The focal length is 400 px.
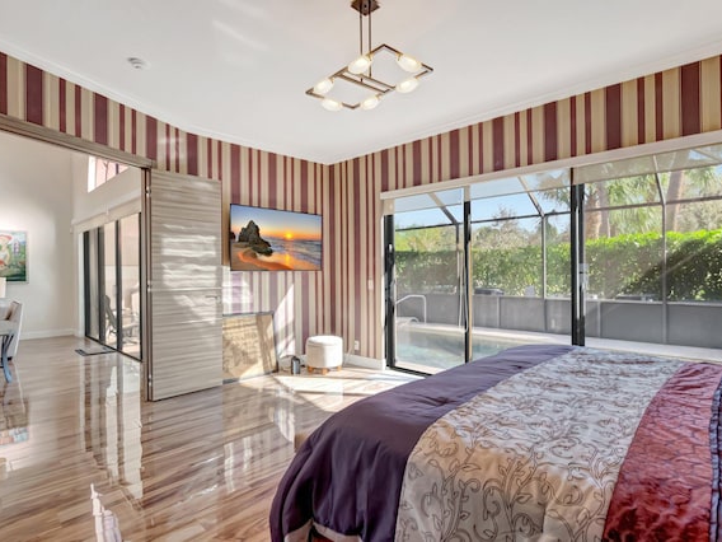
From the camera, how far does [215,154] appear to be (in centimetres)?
463

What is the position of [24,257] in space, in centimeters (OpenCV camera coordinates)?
(-624, -25, 765)

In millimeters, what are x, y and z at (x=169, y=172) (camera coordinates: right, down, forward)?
(-1914, -989, 4076)

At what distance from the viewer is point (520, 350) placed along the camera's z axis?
2.42m

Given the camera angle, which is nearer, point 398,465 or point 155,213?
point 398,465

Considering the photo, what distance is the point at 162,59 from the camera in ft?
9.83

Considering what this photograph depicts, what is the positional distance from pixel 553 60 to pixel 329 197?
132 inches

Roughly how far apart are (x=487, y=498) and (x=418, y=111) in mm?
3602

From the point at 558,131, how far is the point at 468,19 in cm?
156

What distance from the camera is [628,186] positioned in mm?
3249

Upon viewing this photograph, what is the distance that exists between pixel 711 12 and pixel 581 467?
2.99 meters

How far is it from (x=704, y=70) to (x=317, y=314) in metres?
4.71

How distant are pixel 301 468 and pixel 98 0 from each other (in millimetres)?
2761

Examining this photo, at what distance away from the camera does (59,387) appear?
4.52 m

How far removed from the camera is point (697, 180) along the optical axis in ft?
9.66

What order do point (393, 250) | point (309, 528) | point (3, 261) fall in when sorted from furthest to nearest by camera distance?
1. point (3, 261)
2. point (393, 250)
3. point (309, 528)

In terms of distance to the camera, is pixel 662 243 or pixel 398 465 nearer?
pixel 398 465

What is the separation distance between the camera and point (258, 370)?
16.2 ft

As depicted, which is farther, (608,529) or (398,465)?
(398,465)

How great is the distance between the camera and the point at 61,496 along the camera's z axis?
2.33 metres

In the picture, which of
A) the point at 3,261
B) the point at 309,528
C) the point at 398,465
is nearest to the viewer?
the point at 398,465

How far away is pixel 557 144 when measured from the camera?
3537 mm

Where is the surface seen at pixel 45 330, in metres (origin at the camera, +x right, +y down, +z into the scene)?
(-6.04, 1.13, 7.87)
